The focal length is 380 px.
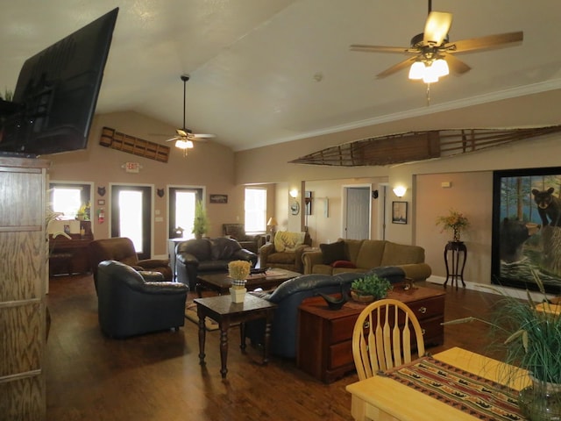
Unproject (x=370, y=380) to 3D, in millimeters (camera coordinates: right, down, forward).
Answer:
(389, 735, 1650)

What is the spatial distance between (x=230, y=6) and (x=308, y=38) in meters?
1.33

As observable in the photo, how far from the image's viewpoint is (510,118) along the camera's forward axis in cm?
544

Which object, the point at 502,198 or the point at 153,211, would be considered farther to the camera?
the point at 153,211

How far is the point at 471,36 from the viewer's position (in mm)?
4453

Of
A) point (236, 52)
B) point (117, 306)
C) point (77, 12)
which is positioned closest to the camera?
point (77, 12)

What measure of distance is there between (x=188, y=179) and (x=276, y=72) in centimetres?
523

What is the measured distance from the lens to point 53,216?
270cm

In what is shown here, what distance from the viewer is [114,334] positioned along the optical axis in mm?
4293

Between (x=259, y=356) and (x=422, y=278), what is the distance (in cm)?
277

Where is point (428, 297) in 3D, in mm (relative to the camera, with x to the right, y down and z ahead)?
(1509, 891, 3895)

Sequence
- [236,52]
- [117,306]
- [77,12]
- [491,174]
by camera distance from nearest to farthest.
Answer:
[77,12] → [117,306] → [236,52] → [491,174]

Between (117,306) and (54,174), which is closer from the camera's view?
(117,306)

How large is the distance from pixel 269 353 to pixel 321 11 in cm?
384

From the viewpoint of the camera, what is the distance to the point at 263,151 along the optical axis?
33.6ft

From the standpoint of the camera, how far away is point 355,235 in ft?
34.5

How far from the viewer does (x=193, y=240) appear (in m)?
7.09

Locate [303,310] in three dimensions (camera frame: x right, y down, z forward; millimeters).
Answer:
(208, 899, 3412)

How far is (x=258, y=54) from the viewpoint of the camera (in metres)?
5.72

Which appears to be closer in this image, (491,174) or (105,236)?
(491,174)

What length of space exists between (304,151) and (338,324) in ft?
20.1

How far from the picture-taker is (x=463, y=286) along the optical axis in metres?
7.09

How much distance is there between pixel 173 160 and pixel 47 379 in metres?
7.60
